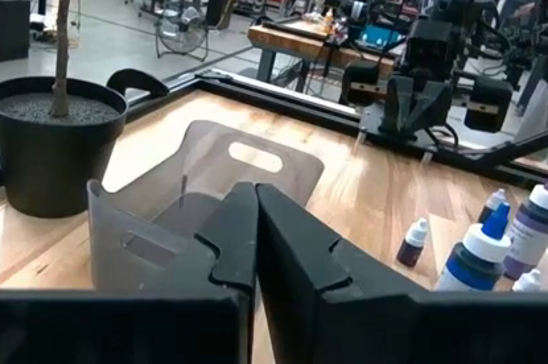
Which border of the image, right or left, is nearer to the blue-capped bottle seen at x=472, y=273?
=> right
If this photo were printed on thin paper, held up to a light and viewed from the back, on which side would the purple-capped bottle seen at x=539, y=218 be: right or left?
=> left
